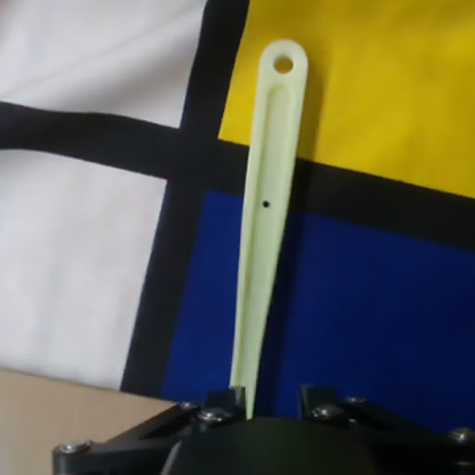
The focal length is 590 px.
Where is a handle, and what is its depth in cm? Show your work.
Pixel: (265, 198)
Edges: (241, 225), (283, 230)
Span in the image = √((283 − 241)² + (230 − 225)²) = 42 px
Real span ≈ 2.1 cm
Depth = focal length × real span / span in the image = 590 × 2.1 / 42 = 29.5 cm
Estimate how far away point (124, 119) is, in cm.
30.1
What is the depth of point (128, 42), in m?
0.294
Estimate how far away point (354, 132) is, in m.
0.301
